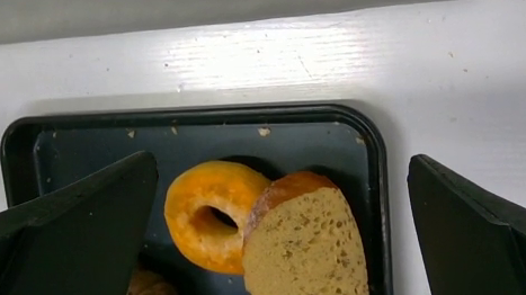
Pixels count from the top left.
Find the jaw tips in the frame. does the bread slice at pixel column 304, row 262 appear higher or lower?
Lower
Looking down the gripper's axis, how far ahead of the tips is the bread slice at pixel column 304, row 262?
About 2.9 cm
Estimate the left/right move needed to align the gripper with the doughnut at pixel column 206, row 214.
6.5 cm left
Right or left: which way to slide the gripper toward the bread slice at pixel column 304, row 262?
Right
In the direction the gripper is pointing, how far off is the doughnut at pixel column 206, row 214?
About 7.5 cm
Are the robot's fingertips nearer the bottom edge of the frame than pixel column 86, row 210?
No
